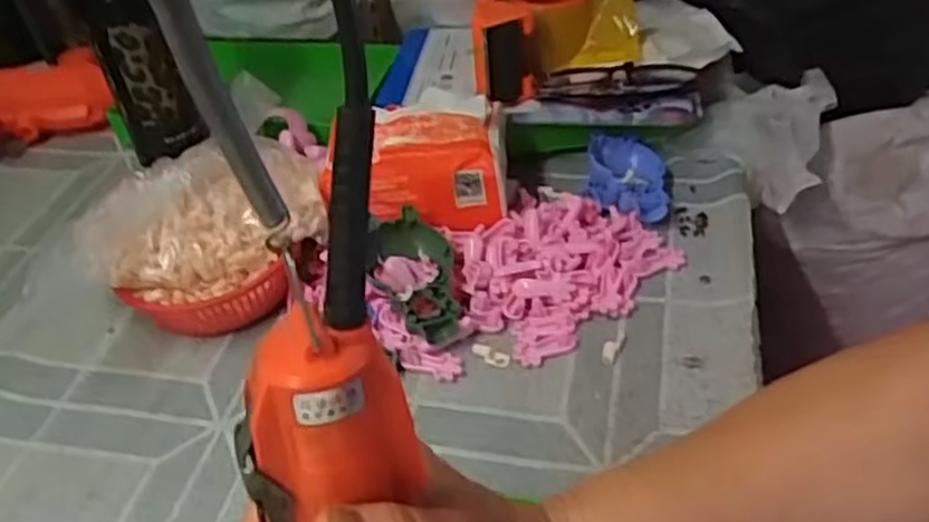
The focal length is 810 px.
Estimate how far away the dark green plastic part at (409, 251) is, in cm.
53.2
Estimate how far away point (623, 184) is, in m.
0.591
